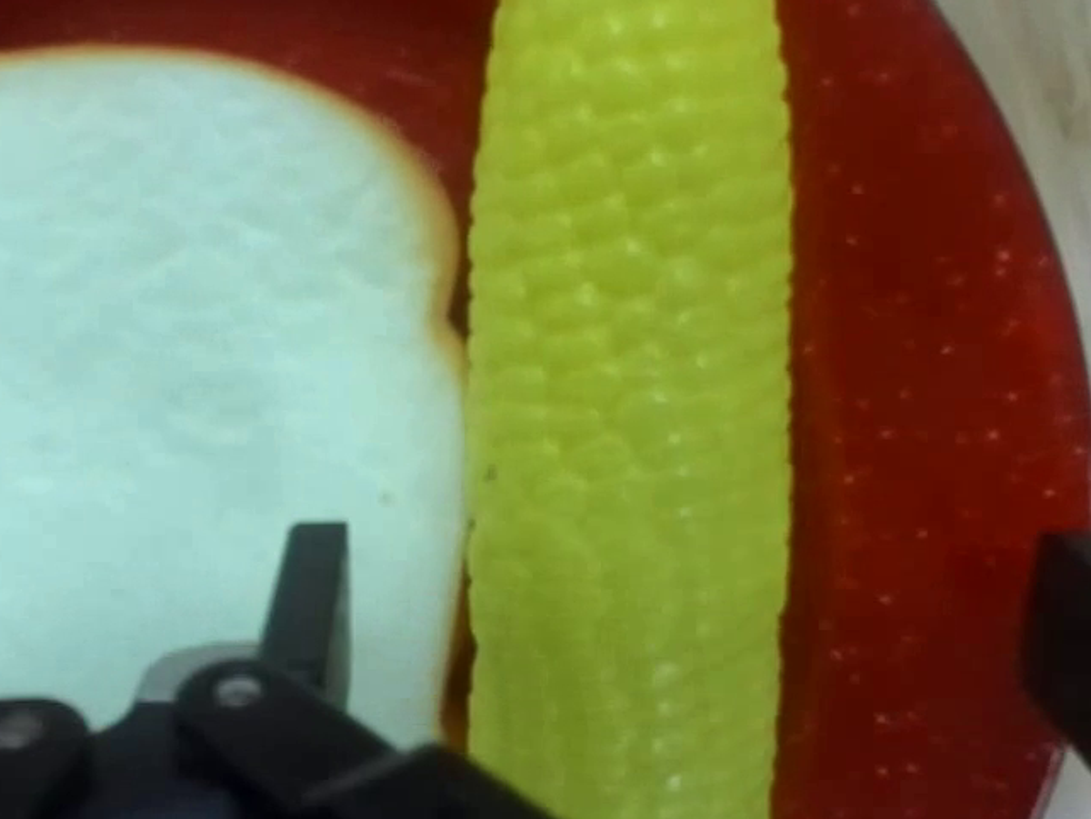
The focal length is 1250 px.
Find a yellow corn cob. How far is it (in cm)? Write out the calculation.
Pixel: (632, 361)
Edges: (467, 344), (790, 346)
Span in the image = √((790 − 467)² + (346 − 344)²) = 323 px
True span ≈ 3.8 cm
Distance from the camera = focal length × true span / span in the image = 1250 × 3.8 / 323 = 14.7 cm
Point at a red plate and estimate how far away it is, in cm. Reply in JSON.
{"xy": [940, 344], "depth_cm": 16.0}
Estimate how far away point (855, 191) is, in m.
0.16
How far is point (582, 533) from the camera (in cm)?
14.7
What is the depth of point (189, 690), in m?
0.12
